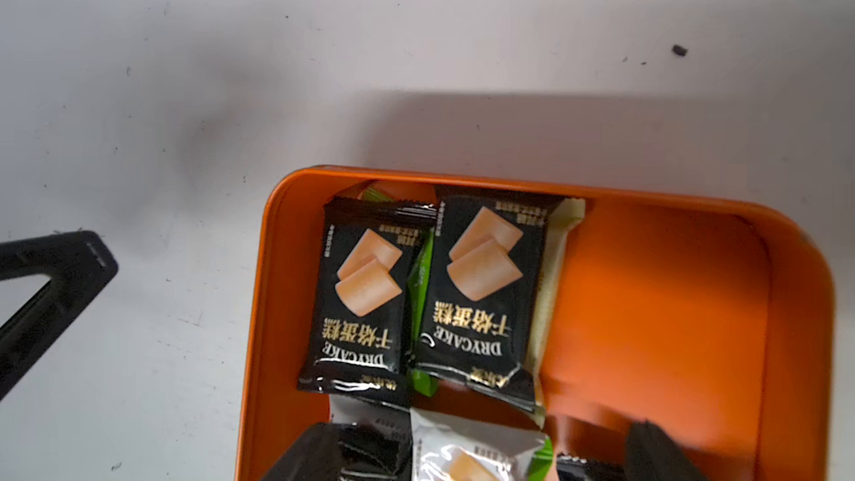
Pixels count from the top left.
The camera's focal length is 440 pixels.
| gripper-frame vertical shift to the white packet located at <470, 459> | Down by 6.2 cm. |
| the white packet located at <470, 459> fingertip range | 7.4 cm. |
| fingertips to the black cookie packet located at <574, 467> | Right by 3.5 cm / down by 6.7 cm / forward by 4.0 cm. |
